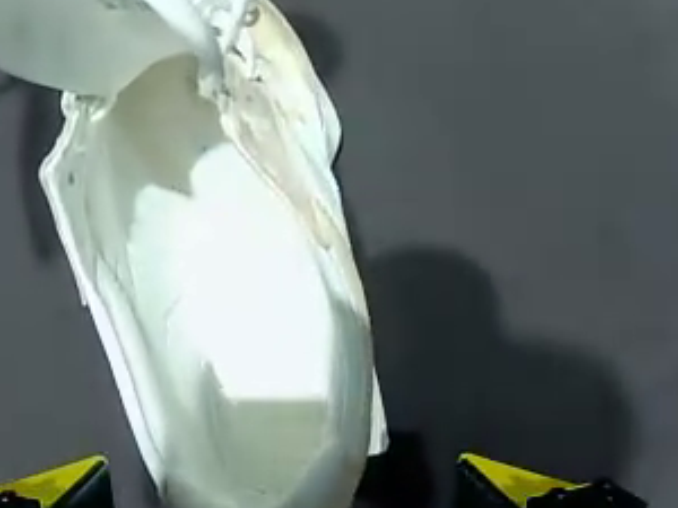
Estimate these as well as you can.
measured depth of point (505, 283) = 0.23m
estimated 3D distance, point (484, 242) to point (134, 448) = 0.20m
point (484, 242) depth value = 0.23m
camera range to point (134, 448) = 0.21m
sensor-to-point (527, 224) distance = 0.23m
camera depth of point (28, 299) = 0.22m
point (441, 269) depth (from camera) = 0.23m
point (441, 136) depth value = 0.25m
